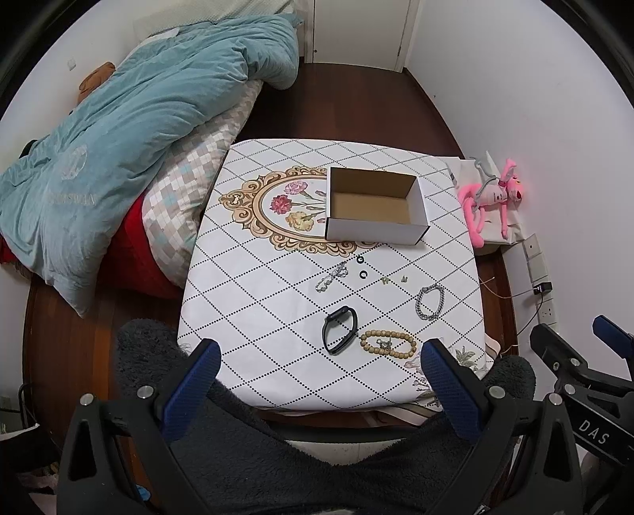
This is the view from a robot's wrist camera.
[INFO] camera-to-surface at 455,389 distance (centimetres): 7.4
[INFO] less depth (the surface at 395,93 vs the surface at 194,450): surface at 194,450
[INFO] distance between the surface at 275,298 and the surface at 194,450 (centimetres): 27.5
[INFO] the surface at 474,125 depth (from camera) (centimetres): 93.5
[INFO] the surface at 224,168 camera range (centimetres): 50.5
